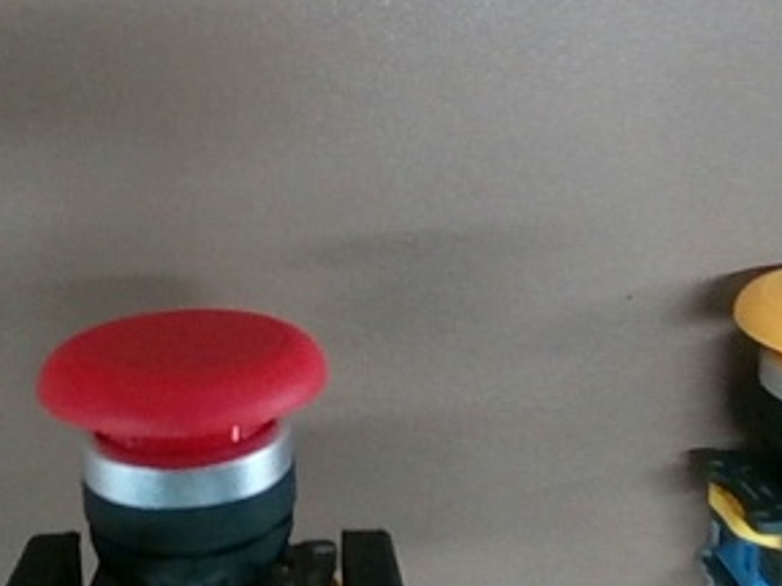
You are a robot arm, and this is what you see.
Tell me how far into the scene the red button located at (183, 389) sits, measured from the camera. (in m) 0.134 meters.
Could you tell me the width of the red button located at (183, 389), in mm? 38 millimeters.
